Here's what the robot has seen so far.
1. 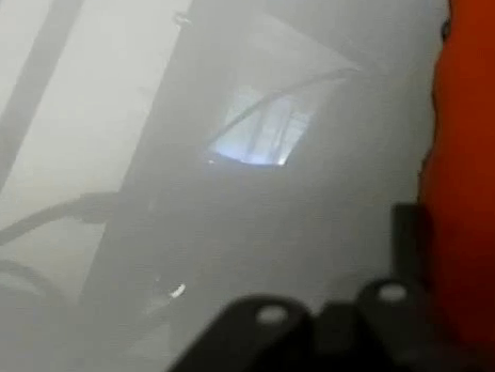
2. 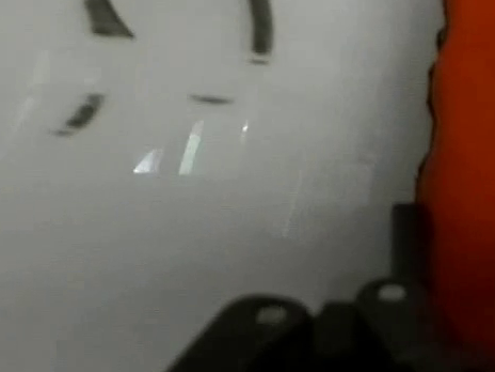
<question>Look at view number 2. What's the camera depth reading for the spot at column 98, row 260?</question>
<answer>0.172 m</answer>
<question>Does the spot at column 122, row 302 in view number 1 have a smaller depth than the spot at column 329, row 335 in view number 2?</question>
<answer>no</answer>
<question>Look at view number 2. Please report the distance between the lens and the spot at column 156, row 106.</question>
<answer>0.173 m</answer>
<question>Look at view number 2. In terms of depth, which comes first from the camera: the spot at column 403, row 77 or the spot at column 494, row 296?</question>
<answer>the spot at column 494, row 296</answer>
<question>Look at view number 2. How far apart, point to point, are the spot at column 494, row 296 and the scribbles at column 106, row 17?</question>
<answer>0.098 m</answer>
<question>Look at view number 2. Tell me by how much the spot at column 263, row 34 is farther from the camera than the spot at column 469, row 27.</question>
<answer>0.028 m</answer>
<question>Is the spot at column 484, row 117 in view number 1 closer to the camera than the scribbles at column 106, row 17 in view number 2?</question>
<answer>yes</answer>
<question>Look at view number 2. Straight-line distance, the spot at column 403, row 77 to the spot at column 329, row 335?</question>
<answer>0.082 m</answer>
